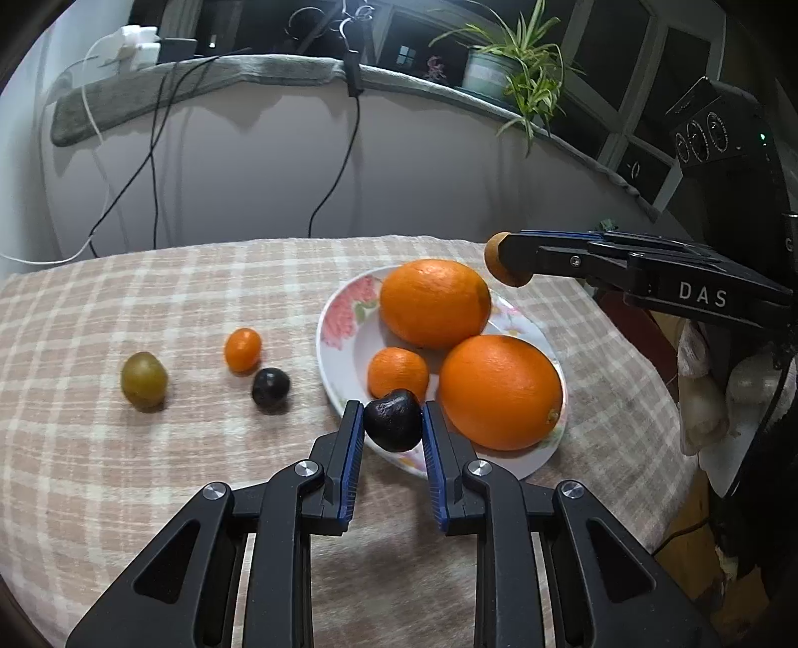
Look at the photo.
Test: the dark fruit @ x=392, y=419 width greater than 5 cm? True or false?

False.

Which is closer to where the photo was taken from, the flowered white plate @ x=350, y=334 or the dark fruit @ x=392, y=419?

dark fruit

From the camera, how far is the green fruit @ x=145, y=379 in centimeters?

12.9

